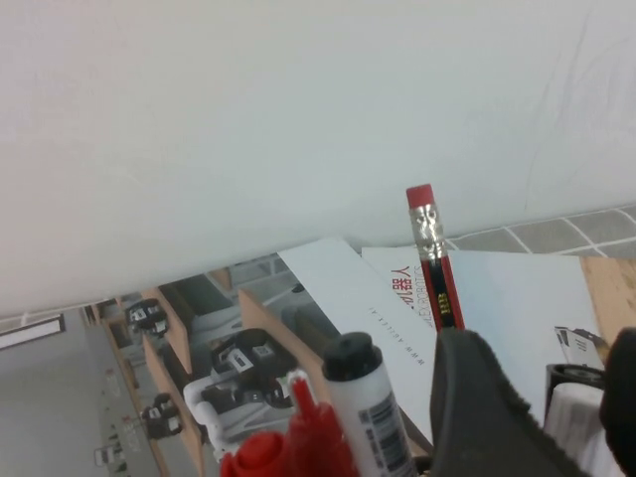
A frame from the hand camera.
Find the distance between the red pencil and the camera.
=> 16.3 cm
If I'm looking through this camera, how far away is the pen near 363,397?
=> 15.3 cm
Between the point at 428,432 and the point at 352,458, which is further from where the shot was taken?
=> the point at 428,432
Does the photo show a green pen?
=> nope
